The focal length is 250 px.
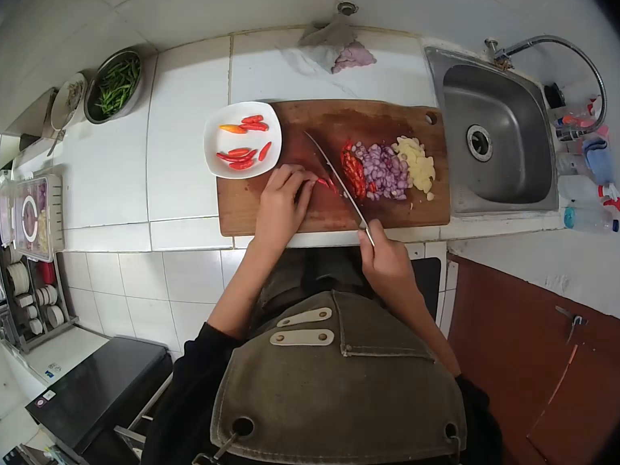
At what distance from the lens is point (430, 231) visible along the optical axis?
0.44 meters

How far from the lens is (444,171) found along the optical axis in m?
0.40

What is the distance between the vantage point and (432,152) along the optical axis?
1.286 feet

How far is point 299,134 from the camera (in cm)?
38.1

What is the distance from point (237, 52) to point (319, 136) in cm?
25.9

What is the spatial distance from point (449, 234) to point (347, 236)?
211 millimetres

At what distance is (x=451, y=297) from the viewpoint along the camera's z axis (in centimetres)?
141.3

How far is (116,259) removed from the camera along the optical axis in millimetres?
1268

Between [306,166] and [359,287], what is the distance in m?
0.22

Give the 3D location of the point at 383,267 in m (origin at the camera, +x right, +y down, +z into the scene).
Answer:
(0.103, 0.049, 0.334)

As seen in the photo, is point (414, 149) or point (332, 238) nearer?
point (414, 149)

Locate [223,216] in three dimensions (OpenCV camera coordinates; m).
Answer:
(-0.145, -0.027, 0.398)

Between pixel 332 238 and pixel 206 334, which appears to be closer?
pixel 206 334

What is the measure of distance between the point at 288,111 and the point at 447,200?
32.7cm

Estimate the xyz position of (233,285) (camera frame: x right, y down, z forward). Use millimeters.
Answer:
(-117, 82, 360)

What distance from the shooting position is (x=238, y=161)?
367 mm

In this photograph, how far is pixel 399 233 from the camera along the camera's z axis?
0.44 metres

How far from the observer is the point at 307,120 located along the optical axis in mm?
377

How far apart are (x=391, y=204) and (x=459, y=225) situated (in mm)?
174

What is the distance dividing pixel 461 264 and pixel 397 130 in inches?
50.41
